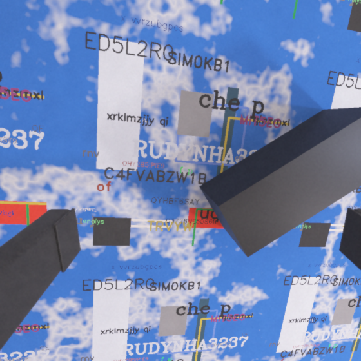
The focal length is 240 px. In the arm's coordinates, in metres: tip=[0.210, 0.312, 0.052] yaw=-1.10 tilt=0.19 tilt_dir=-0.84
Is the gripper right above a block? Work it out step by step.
Block: pixel (289, 179)
Spot straight below the gripper: (177, 181)
Gap right in the image ≈ 0.059 m
Gap up in the image ≈ 0.009 m
Image right, in the arm's axes = (cos(yaw), sin(yaw)) = (cos(-1.10), sin(-1.10)) = (0.454, -0.891)
Image up, in the arm's axes = (-sin(yaw), cos(yaw)) = (0.891, 0.454)
Move = gap right * image right + gap up * image up = 0.059 * (0.454, -0.891) + 0.009 * (0.891, 0.454) = (0.035, -0.048) m
New position = tip + move = (0.210, 0.312) + (0.035, -0.048) = (0.245, 0.264) m
Distance to move = sqrt(0.035^2 + (-0.048)^2) = 0.059 m
Lined up (within 0.02 m)? 0.059 >= 0.02, so no
